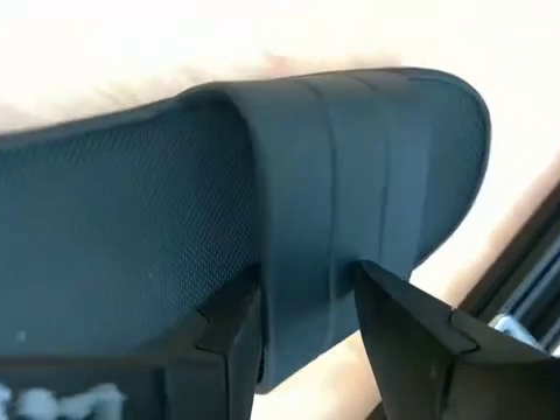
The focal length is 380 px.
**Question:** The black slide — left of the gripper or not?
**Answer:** yes

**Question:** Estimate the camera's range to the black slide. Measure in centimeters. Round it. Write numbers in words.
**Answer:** thirteen centimetres

